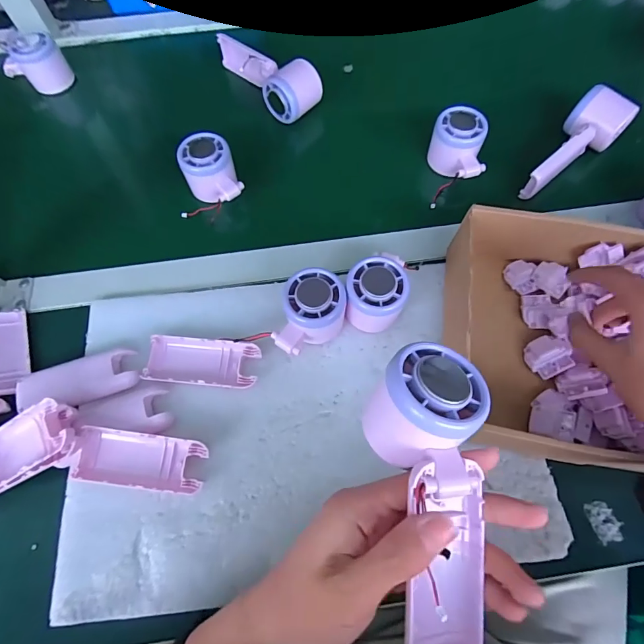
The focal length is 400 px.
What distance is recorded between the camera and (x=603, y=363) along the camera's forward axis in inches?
11.33

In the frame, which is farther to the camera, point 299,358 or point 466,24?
point 466,24

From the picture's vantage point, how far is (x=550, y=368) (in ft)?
1.21

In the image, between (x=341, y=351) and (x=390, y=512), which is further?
(x=341, y=351)

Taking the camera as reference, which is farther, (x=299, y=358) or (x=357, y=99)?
(x=357, y=99)

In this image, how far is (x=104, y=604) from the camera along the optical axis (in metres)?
0.31

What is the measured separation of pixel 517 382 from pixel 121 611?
0.38 m

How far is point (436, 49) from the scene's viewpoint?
80.8 centimetres

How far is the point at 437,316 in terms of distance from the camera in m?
0.40

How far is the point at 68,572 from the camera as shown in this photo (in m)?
0.32

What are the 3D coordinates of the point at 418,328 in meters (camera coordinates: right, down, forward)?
(0.094, 0.007, 0.397)

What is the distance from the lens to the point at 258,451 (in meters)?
0.35

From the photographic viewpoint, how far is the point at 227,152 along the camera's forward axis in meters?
0.44

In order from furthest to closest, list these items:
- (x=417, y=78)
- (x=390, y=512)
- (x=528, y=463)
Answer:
(x=417, y=78)
(x=528, y=463)
(x=390, y=512)

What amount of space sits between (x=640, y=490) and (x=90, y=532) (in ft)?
1.36

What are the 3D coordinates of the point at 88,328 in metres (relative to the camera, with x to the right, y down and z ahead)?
(-0.230, 0.006, 0.399)

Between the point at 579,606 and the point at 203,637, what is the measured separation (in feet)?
1.38

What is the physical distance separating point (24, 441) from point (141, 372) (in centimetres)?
10.4

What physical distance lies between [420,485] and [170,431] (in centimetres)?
23.8

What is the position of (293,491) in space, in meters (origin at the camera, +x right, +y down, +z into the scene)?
(-0.024, 0.143, 0.342)

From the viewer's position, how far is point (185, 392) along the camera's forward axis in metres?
0.36

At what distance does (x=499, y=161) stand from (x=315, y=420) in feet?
2.51

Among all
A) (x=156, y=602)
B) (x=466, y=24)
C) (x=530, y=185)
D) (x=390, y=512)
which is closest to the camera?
(x=390, y=512)
